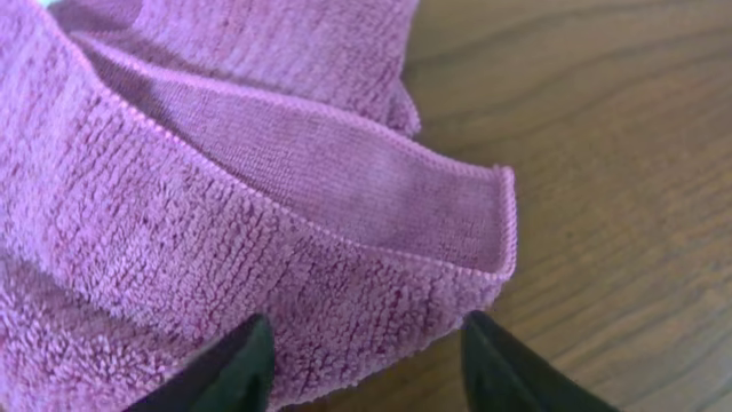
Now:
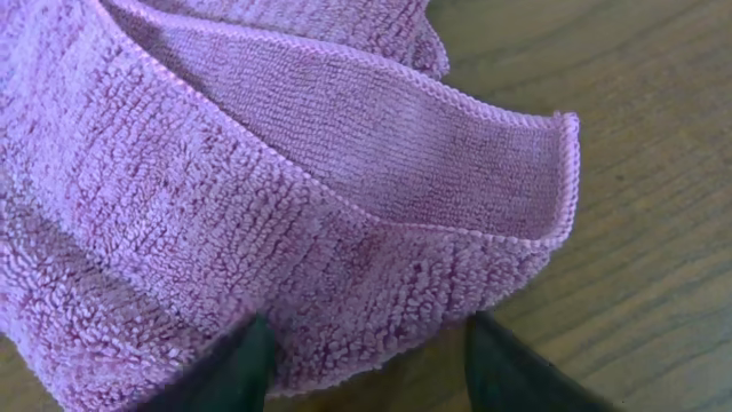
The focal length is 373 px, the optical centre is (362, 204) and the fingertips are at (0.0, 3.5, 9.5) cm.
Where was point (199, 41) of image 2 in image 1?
[189, 95]
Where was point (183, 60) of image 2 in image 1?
[173, 112]
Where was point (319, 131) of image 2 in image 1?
[299, 181]
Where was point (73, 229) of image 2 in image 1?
[52, 269]
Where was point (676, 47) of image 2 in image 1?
[619, 119]
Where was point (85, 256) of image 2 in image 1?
[63, 294]
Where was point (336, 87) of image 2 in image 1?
[316, 142]
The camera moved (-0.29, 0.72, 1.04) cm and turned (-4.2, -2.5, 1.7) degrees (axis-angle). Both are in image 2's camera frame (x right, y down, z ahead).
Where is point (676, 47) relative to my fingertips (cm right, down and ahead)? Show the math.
In image 1: (619, 119)
Lens distortion: small
With the camera's turn undone = (619, 119) rotated by (4.2, 2.5, -1.7) degrees = (646, 78)
Parallax in y = 78 - 47 = 31 px
Pixels from centre = 78 - 204 = -126 px
Depth = (focal length × move down - pixels from centre × move ahead) / parallax = (373 × 0.72 - (-126) × 1.04) / 31 = (268.56 - (-131.04)) / 31 = 399.6 / 31 = 12.9 cm
Right of the camera ≈ 11.0 cm
Down from the camera ≈ -5.5 cm
From the fingertips = (right, down, depth) - fingertips = (11.0, -5.5, 12.9) - (0.0, 3.5, 9.5) = (11.0, -9.0, 3.4) cm
Between the fingers? no
